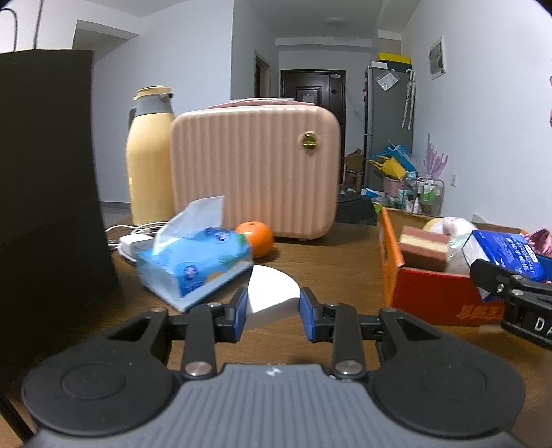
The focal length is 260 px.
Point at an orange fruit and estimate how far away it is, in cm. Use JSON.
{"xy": [255, 238], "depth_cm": 38.7}
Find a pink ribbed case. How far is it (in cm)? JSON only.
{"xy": [255, 172], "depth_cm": 42.5}
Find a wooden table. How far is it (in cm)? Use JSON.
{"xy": [327, 262], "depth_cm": 40.1}
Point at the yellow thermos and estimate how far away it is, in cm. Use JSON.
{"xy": [147, 161], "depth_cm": 47.5}
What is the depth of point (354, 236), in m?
0.497
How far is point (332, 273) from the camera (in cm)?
36.9
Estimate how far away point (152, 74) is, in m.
2.444
